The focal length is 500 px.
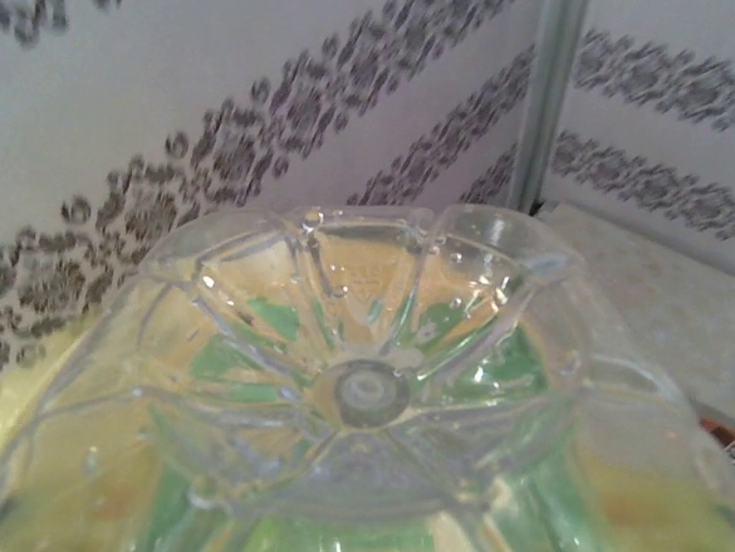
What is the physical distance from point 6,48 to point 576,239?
63.6 centimetres

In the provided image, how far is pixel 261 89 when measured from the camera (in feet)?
0.928

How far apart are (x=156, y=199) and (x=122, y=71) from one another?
6.9cm

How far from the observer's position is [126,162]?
0.787 ft

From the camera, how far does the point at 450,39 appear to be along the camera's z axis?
0.410 m

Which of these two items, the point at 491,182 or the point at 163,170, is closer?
the point at 163,170

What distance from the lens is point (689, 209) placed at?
59.8 centimetres

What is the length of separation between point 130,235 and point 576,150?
1.886 ft

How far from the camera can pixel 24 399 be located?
0.263 metres

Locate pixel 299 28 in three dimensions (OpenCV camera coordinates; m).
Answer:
(-0.039, -0.143, 0.282)

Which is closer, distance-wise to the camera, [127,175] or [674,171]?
[127,175]

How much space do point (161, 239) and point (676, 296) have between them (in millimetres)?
584

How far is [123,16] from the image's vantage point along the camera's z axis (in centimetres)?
20.7

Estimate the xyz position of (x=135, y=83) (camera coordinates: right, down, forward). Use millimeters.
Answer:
(-107, -89, 224)

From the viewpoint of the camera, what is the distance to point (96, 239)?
248mm

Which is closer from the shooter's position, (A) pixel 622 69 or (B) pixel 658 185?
(A) pixel 622 69

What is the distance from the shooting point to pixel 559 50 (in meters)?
0.554

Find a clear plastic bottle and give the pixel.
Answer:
(366, 394)
